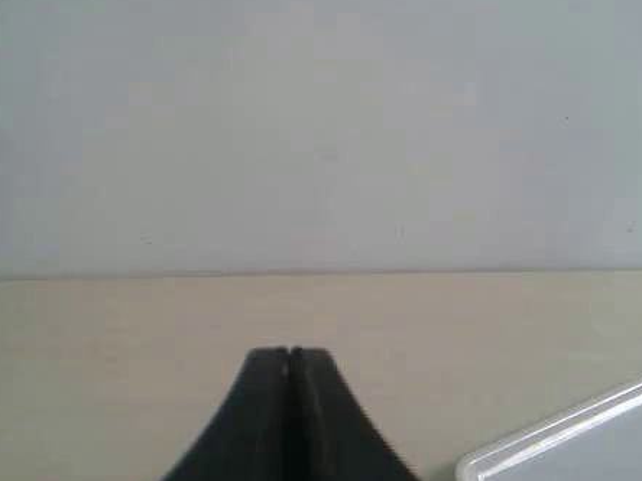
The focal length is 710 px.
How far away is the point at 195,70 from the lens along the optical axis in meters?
0.628

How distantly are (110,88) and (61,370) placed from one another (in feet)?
0.816

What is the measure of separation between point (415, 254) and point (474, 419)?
10.03 inches

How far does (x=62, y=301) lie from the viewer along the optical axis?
647mm

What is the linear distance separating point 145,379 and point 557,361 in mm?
334

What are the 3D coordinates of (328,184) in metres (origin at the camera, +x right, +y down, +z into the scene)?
(0.008, -0.056, 0.698)

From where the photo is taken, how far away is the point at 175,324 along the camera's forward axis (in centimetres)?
62.0

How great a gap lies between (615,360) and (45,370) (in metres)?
0.461

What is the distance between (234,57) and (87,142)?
15.7 centimetres

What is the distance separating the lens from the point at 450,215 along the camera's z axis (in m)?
0.734

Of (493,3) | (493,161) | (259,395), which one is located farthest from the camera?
(493,161)

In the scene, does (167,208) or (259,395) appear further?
(167,208)

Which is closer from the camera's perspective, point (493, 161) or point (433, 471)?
point (433, 471)

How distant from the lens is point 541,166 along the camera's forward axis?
72.4cm

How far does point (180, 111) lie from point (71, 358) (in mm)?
237

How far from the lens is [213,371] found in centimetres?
55.4

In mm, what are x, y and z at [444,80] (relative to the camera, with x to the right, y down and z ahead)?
(115, -150, 667)

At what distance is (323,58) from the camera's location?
0.641m

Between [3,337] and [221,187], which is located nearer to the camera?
[3,337]

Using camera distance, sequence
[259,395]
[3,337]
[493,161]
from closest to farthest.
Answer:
[259,395]
[3,337]
[493,161]

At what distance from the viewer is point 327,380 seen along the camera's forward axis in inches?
4.11

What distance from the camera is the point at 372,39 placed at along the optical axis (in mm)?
640

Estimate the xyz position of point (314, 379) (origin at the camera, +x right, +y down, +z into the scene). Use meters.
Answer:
(-0.001, 0.020, 0.104)
